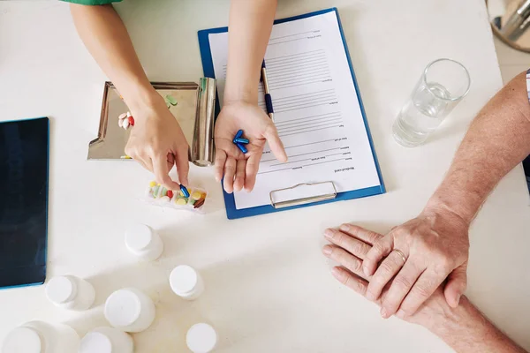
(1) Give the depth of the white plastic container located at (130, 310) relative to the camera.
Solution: About 0.649 metres from the camera.
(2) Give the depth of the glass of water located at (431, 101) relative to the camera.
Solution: About 0.770 metres from the camera.
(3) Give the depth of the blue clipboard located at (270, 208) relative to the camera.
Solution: About 0.744 metres from the camera.
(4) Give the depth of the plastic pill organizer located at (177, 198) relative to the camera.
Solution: About 0.732 metres from the camera.
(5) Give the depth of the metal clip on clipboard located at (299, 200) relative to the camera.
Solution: About 0.743 metres from the camera.
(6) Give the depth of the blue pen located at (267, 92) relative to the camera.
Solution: About 0.791 metres from the camera.
